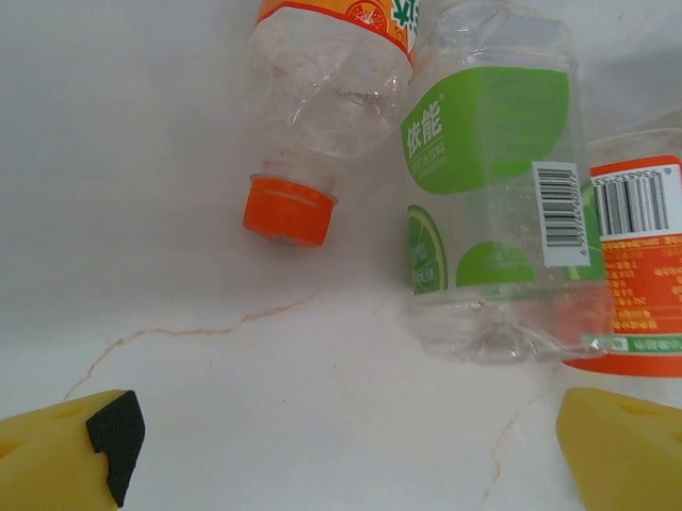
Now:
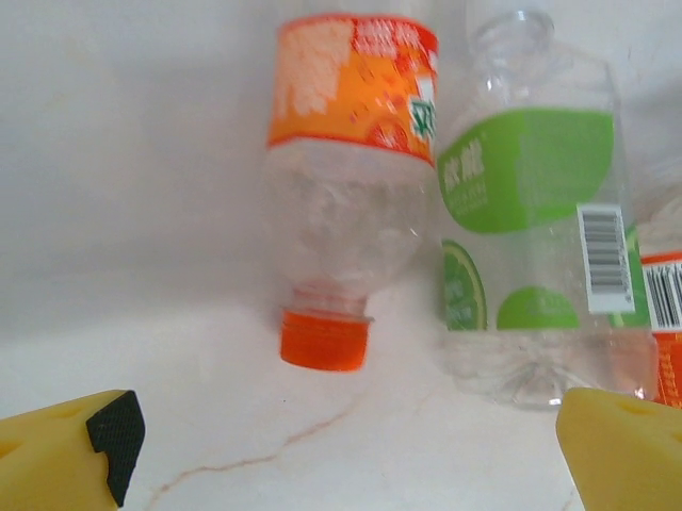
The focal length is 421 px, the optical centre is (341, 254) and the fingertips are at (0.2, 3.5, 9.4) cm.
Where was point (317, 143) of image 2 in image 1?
[300, 11]
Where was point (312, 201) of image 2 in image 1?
[291, 65]
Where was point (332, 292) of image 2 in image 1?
[303, 163]
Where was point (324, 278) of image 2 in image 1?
[295, 146]
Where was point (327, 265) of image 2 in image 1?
[300, 132]
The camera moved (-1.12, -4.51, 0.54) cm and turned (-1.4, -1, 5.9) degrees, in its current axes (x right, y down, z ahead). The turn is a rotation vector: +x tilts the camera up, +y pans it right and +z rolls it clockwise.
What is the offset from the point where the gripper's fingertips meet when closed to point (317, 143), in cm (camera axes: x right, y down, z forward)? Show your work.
In image 1: (300, 11)
Lens distortion: small
Without the rotation = (300, 11) rotated by (1.4, 1, -5.9) degrees = (281, 3)
Parallax in y = 3 - 143 = -140 px
Pixels from centre = 3 - 254 = -251 px
Depth = (focal length * move down - pixels from centre * move ahead) / parallax = (421 * (-4.51) - (-251) * 0.54) / (-140) = (-1898.71 - (-135.54)) / (-140) = -1763.17 / (-140) = 12.6 cm
Right of the camera = (x - centre x) * depth / focal length = (317 - 341) * 12.6 / 421 = -0.7 cm
Down from the camera = (y - centre y) * depth / focal length = (143 - 254) * 12.6 / 421 = -3.3 cm
From the fingertips = (right, down, depth) - fingertips = (-0.7, -3.3, 12.6) - (0.2, 3.5, 9.4) = (-0.9, -6.8, 3.2) cm
Would closing now pinch that exact spot? no
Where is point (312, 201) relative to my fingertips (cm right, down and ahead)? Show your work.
In image 1: (291, 65)
Lens distortion: small
Without the rotation = (291, 65) rotated by (1.4, 1, -5.9) degrees = (278, 59)
Parallax in y = 59 - 201 = -142 px
Pixels from centre = 59 - 254 = -195 px
Depth = (focal length * move down - pixels from centre * move ahead) / parallax = (421 * (-4.51) - (-195) * 0.54) / (-142) = (-1898.71 - (-105.3)) / (-142) = -1793.41 / (-142) = 12.6 cm
Right of the camera = (x - centre x) * depth / focal length = (312 - 341) * 12.6 / 421 = -0.9 cm
Down from the camera = (y - centre y) * depth / focal length = (201 - 254) * 12.6 / 421 = -1.6 cm
From the fingertips = (right, down, depth) - fingertips = (-0.9, -1.6, 12.6) - (0.2, 3.5, 9.4) = (-1.1, -5.1, 3.2) cm
Would closing now pinch that exact spot? no
